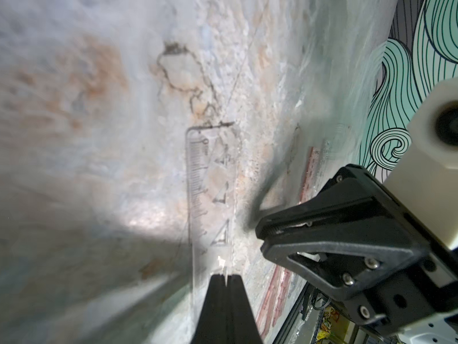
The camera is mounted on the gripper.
teleop check: sideways distance from claw to the ruler seen at 211,144? (in m) Answer: Left: 0.006 meters.
In the wrist camera image, does the gripper need to move up or down to point straight at the ruler seen at 211,144? Answer: Up.
